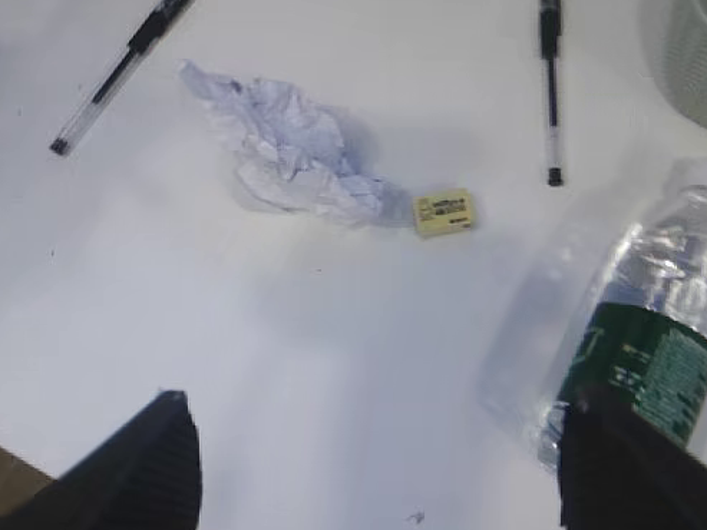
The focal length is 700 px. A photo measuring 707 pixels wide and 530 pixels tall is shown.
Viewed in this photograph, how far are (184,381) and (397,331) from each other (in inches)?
4.76

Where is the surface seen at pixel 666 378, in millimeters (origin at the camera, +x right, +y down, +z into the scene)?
(138, 50, 308)

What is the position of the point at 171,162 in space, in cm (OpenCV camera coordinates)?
(-11.1, -6.3, 43.5)

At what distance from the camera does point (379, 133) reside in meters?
0.424

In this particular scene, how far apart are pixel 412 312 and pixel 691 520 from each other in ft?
1.026

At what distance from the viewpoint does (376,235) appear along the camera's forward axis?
405 millimetres

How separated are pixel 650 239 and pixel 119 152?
0.312m

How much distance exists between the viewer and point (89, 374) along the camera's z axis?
15.79 inches

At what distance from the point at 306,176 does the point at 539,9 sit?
19.4cm

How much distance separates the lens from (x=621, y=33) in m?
0.427

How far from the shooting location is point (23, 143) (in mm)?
451

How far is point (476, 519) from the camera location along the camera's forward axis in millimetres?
355

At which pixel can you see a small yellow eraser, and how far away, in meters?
(445,212), 0.392 meters

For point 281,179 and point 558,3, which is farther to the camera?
point 558,3

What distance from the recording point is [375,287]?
15.58 inches

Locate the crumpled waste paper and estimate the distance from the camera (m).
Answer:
[293,151], 0.365 m

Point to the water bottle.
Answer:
(647, 328)

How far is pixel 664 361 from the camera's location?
31.0 centimetres

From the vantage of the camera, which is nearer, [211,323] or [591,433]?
[591,433]

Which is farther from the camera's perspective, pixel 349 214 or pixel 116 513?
pixel 349 214
